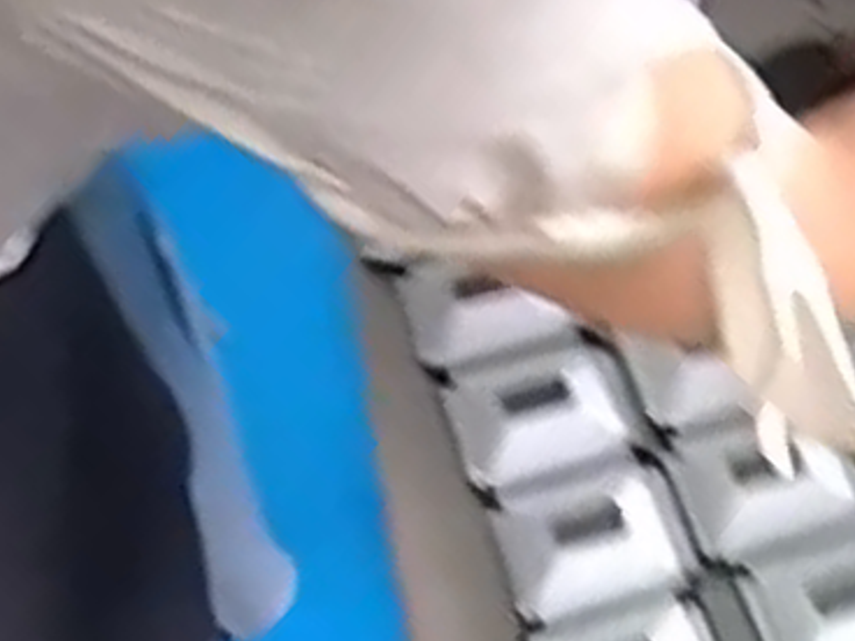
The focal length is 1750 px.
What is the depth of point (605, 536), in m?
0.719
